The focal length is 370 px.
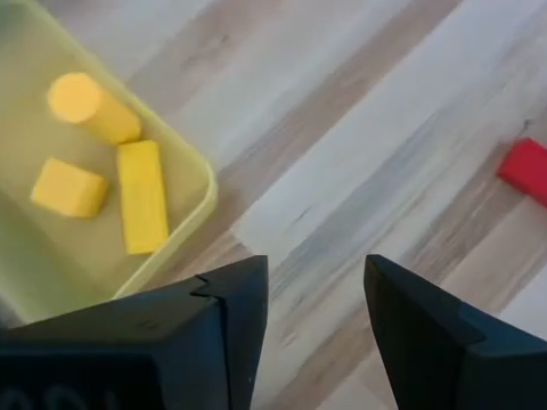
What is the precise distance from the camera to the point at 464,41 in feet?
0.88

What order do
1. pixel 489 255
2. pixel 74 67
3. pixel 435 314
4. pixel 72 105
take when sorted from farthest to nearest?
pixel 74 67
pixel 489 255
pixel 72 105
pixel 435 314

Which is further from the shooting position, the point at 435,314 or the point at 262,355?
the point at 262,355

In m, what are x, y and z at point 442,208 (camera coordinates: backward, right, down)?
(-0.259, 0.120, 0.003)

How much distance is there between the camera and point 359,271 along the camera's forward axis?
257 mm

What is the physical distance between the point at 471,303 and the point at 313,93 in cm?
18.6

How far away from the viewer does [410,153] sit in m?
0.26

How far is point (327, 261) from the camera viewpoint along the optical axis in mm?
259

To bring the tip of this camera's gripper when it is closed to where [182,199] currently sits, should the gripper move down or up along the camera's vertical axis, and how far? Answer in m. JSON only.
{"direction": "up", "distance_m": 0.024}

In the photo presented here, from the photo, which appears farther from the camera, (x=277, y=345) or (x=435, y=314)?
(x=277, y=345)

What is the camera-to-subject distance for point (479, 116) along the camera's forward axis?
263mm

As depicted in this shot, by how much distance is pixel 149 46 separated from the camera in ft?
0.91

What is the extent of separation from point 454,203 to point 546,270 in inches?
3.14

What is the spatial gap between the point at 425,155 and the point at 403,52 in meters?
0.08

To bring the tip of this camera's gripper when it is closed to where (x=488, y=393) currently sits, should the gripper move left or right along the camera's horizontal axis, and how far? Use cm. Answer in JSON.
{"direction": "right", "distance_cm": 1.8}

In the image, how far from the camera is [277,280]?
10.19 inches

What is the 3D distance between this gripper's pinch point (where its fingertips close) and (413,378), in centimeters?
4.1

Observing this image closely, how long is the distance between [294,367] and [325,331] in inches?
1.27

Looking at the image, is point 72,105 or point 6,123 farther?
point 6,123

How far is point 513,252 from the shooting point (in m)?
0.25

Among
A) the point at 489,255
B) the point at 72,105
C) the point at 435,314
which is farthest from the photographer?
the point at 489,255

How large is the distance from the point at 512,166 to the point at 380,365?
0.17 metres

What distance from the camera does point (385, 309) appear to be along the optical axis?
8.8cm

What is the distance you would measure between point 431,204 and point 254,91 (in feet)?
0.49

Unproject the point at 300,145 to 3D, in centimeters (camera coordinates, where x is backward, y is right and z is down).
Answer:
(-26.6, 1.9, -4.3)

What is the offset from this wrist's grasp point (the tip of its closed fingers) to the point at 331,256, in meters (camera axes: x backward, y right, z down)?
(-0.150, 0.028, 0.016)

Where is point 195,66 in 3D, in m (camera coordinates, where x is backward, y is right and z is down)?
(-0.274, -0.057, -0.102)
